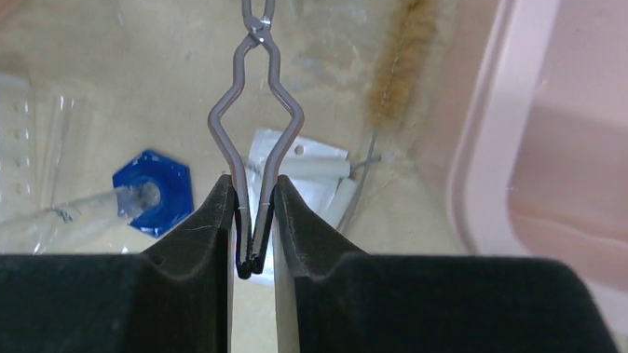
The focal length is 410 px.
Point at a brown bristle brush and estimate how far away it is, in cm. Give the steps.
Position in the image: (415, 14)
Opposite edges: (365, 98), (405, 111)
Span in pixels = √((405 − 365)² + (111 − 98)²) = 42 px
Real span ≈ 2.6 cm
Distance = focal length × real span ÷ span in pixels = 410 × 2.6 ÷ 42 = 25.4 cm
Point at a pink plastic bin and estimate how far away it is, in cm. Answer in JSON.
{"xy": [532, 149], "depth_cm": 24.4}
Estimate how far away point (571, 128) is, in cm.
24.1
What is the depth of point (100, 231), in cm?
27.3
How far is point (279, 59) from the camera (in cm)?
25.8
